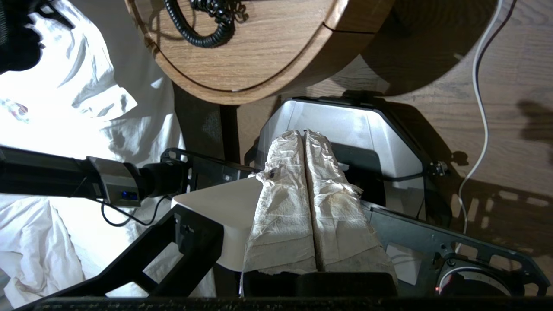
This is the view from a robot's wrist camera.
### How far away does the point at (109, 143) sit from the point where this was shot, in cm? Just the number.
75.8

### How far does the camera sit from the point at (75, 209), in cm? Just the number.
106.5

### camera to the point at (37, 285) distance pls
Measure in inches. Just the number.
44.4

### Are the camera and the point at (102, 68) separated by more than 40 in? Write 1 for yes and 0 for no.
0

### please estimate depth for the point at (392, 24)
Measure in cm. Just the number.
78.9

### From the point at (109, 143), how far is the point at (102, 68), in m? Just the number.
0.204

